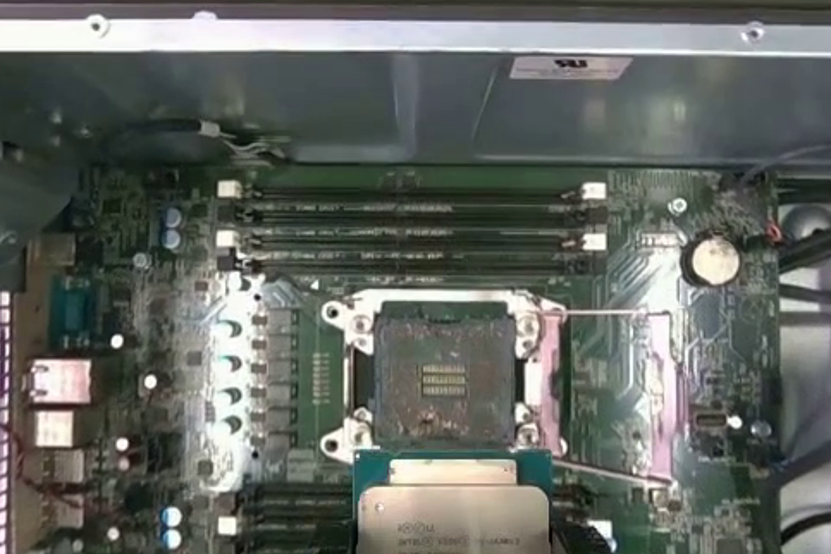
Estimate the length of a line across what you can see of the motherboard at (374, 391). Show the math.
Actual size ≈ 30.0 cm
Endpoints: (39, 389), (778, 395)
Apparent size = √((778 - 39)² + (395 - 389)²) = 739 px
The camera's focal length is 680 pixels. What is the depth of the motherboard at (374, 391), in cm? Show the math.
Depth = focal length · actual size / apparent size = 680 · 30.0 / 739 = 27.6 cm
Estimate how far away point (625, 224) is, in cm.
29.1
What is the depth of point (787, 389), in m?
0.30
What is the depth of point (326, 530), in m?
0.15
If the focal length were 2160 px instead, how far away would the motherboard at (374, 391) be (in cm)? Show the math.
Depth = focal length · actual size / apparent size = 2160 · 30.0 / 739 = 87.7 cm
